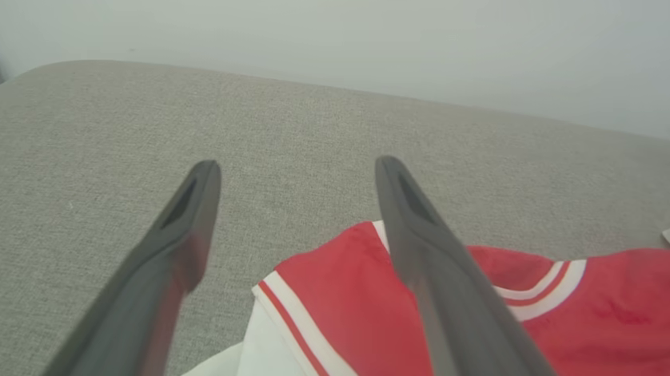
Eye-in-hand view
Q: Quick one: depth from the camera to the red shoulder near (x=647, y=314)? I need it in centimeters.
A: Somewhere near 21.9 centimeters.
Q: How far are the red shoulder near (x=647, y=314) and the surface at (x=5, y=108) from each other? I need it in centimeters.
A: They're about 52.5 centimeters apart.
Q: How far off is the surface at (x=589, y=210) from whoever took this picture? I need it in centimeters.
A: 32.9 centimeters.
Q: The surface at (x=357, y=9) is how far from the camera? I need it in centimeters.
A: 56.4 centimeters from the camera.
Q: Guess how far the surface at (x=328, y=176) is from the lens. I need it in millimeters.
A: Somewhere near 315 millimeters.
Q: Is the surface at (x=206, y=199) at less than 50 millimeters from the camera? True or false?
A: False.
